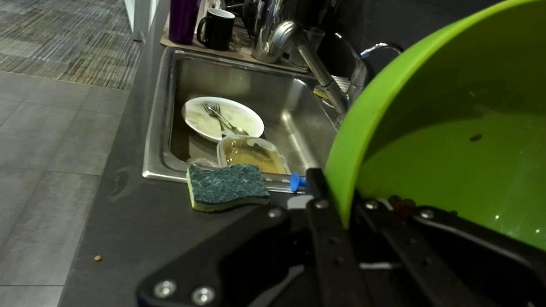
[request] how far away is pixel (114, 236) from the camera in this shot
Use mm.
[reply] about 367 millimeters
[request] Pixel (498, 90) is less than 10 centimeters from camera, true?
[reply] no
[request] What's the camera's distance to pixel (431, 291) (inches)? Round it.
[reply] about 3 inches
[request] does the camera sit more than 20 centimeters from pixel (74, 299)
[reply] yes
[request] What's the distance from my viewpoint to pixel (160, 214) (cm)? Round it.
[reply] about 41 centimeters
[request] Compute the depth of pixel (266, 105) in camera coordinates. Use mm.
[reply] about 1022 millimeters
